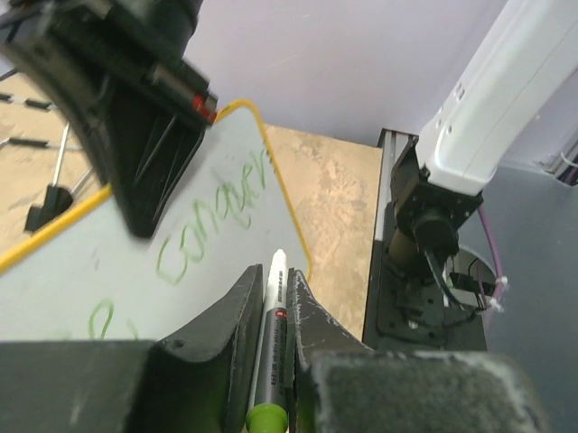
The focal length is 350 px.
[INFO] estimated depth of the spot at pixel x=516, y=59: 227 mm
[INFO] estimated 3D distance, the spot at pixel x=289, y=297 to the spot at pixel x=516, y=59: 228 mm
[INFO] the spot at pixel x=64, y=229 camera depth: 183 mm
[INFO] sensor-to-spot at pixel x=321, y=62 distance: 569 mm
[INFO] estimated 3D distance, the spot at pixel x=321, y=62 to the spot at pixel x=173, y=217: 435 mm
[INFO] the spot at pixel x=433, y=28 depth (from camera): 500 mm
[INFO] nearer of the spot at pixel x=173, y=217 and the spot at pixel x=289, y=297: the spot at pixel x=289, y=297
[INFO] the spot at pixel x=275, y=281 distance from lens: 138 mm
